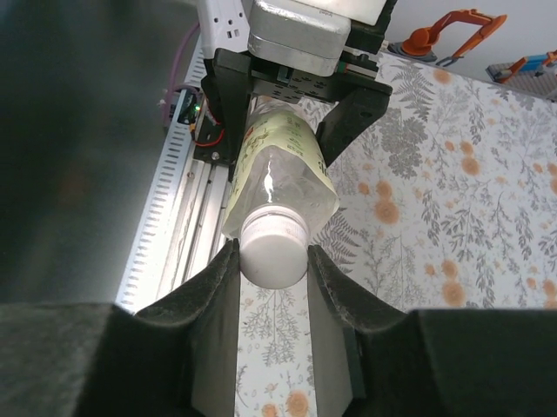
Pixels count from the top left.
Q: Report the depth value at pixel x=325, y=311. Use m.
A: roughly 0.077 metres
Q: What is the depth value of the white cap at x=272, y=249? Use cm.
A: roughly 13.8 centimetres
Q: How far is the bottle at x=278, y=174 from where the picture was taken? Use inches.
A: roughly 6.6 inches
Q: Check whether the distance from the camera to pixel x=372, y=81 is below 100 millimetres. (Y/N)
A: N
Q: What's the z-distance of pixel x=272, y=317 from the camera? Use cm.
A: roughly 49.5 centimetres
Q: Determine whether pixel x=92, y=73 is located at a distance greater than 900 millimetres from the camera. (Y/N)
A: N
